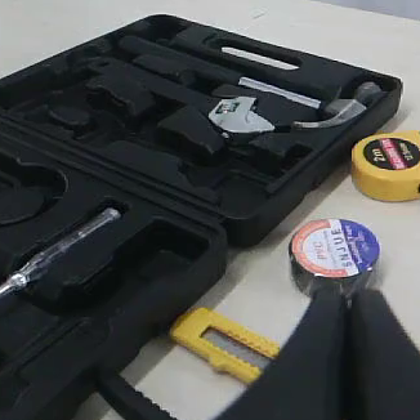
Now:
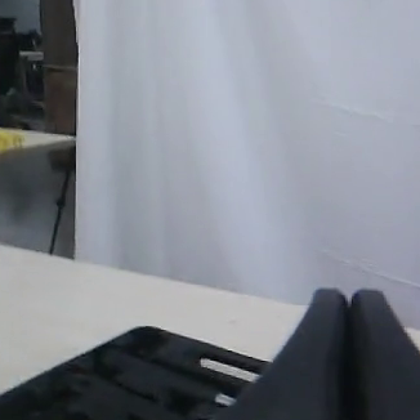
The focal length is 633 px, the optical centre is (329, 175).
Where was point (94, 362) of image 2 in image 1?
[112, 46]
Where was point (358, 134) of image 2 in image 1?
out of view
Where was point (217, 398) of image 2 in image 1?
[241, 81]
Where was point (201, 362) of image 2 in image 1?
[223, 49]
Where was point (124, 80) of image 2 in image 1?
out of view
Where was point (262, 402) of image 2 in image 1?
on the gripper
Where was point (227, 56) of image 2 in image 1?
out of view
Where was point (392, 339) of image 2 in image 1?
on the gripper
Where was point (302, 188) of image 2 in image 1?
out of view
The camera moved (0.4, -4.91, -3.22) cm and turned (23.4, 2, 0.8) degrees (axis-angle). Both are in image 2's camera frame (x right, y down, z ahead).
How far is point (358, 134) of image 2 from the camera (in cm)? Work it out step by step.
In image 1: out of view, so can't triangulate
Depth by eye ≈ 100.4 cm
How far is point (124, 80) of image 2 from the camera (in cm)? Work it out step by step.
In image 1: out of view, so can't triangulate
Depth by eye ≈ 109.2 cm
